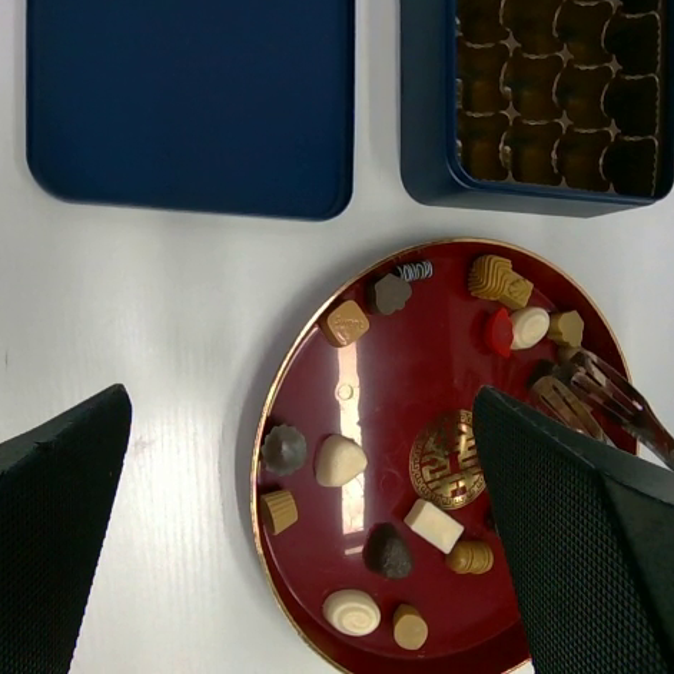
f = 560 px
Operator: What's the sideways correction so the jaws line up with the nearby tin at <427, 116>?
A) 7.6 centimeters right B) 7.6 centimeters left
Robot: A
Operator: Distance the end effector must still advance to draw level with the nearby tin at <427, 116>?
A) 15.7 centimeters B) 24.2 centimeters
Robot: B
